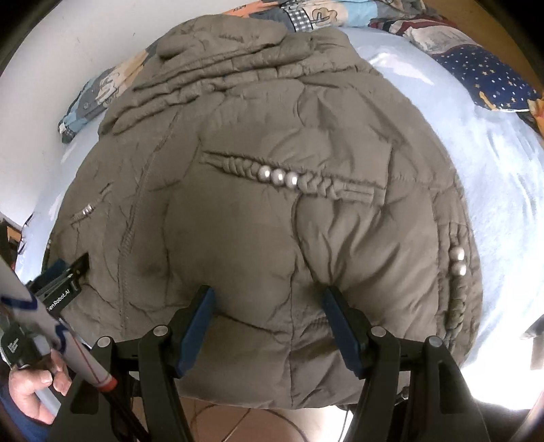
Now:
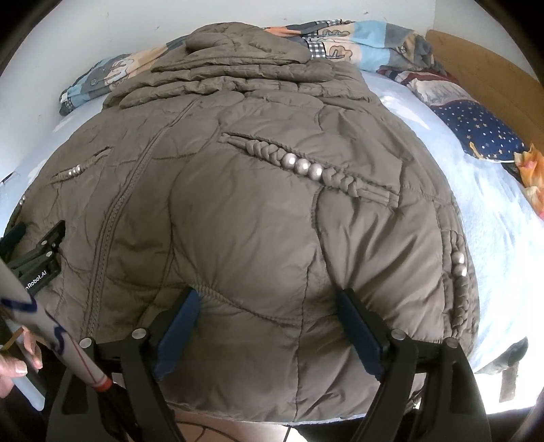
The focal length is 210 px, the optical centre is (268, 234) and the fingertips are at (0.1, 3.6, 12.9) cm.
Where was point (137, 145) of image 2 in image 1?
[133, 177]
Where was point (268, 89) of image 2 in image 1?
[247, 82]
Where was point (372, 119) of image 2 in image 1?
[357, 96]
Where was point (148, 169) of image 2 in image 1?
[145, 201]
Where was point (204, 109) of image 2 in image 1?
[187, 122]
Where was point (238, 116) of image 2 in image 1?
[216, 127]
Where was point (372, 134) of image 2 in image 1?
[356, 117]
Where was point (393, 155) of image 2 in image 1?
[382, 138]
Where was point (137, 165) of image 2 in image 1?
[136, 198]
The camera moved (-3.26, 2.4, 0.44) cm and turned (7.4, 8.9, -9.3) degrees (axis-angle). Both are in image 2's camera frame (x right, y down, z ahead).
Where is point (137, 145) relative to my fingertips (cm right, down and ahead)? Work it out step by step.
Match in image 1: (133, 177)
Lens distortion: noticeable, but triangulation still works here
Corrected for the turn = (133, 177) rotated by (-7.4, -8.9, 9.3) degrees = (98, 175)
Shift in x = 98 − 137 = -39 px
Pixels from centre = 98 − 268 = -170 px
Depth = (focal length × move right − pixels from centre × move ahead) / shift = (210 × (-3.26) − (-170) × 0.44) / (-39) = (-684.6 − (-74.8)) / (-39) = -609.8 / (-39) = 15.6 cm
Right of the camera ≈ -12.3 cm
Down from the camera ≈ -8.4 cm
Offset = (right, down, depth) − fingertips = (-12.3, -8.4, 15.6) − (0.1, 3.6, 12.9) = (-12.4, -12.0, 2.7) cm
Would the fingertips close on that exact spot? no
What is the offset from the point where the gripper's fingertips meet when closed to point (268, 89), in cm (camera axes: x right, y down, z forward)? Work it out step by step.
Match in image 1: (247, 82)
Lens distortion: noticeable, but triangulation still works here
Corrected for the turn = (247, 82) rotated by (-7.4, -8.9, 9.3) degrees = (238, 114)
Shift in x = 238 − 268 = -30 px
Pixels from centre = 238 − 268 = -30 px
Depth = (focal length × move right − pixels from centre × move ahead) / shift = (210 × (-3.26) − (-30) × 0.44) / (-30) = (-684.6 − (-13.2)) / (-30) = -671.4 / (-30) = 22.4 cm
Right of the camera ≈ 0.0 cm
Down from the camera ≈ -18.8 cm
Offset = (right, down, depth) − fingertips = (0.0, -18.8, 22.4) − (0.1, 3.6, 12.9) = (-0.1, -22.4, 9.5) cm
Would the fingertips close on that exact spot? no
